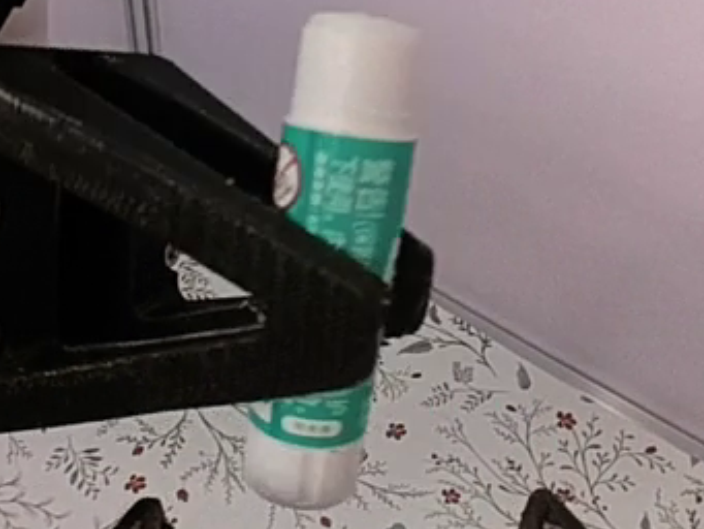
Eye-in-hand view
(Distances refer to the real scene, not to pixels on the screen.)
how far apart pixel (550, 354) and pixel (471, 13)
32.5cm
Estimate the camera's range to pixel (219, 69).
78.1cm
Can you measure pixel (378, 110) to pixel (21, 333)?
6.8cm
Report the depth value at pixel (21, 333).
10.6cm
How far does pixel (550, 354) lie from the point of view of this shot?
65.4cm
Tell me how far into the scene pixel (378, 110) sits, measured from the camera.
9.0cm
